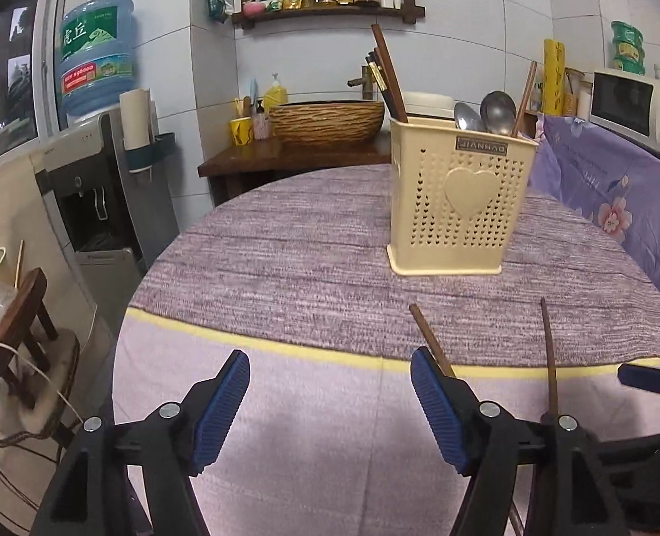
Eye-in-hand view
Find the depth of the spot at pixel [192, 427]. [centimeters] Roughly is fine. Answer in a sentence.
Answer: The range from the camera to the spot at pixel [192, 427] is 7 cm.
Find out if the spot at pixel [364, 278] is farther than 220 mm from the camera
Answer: yes
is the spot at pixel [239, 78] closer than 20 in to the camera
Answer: no
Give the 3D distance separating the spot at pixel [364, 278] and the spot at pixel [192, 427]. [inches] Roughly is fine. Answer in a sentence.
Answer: Going straight from the spot at pixel [364, 278] to the spot at pixel [192, 427] covers 10 in.
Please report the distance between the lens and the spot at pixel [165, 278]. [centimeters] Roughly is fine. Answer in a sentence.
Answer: Looking through the camera, the spot at pixel [165, 278] is about 31 cm away.
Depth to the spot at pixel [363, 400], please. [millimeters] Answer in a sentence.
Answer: The camera sees the spot at pixel [363, 400] at a depth of 186 mm.
